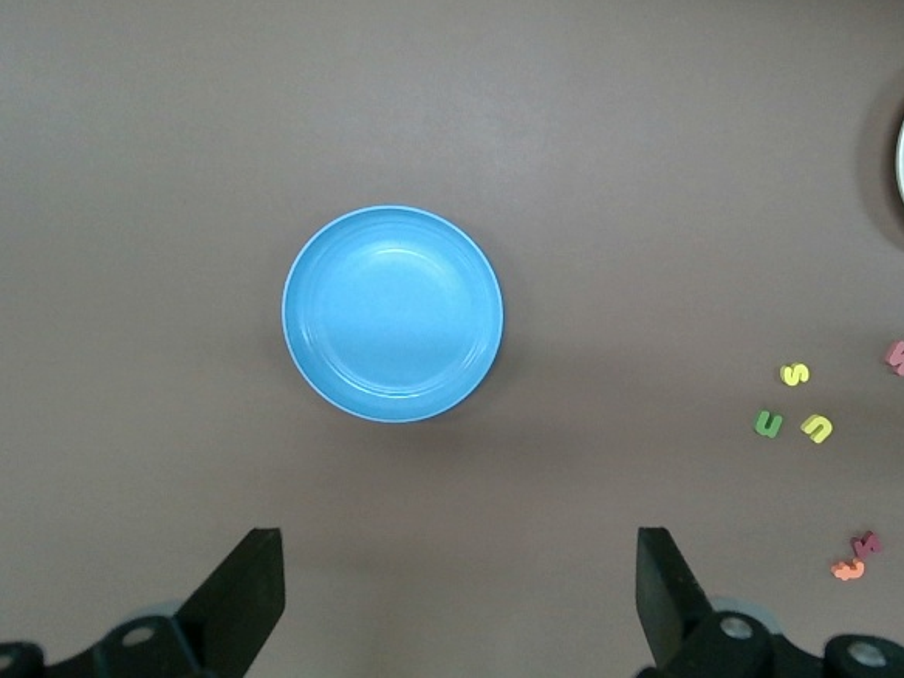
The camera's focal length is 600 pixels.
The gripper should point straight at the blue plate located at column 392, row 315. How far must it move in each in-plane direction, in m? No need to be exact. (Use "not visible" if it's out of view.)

left 0.09 m / up 0.03 m

